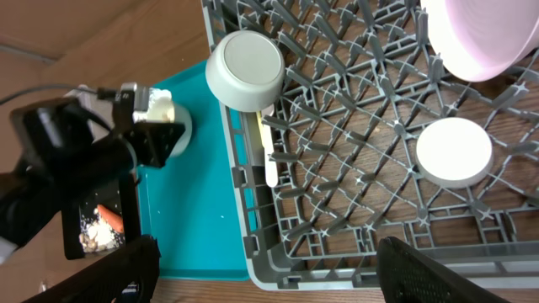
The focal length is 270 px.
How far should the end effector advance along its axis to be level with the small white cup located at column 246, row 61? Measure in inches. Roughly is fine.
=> 12 inches
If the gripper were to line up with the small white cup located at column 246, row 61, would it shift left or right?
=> Left
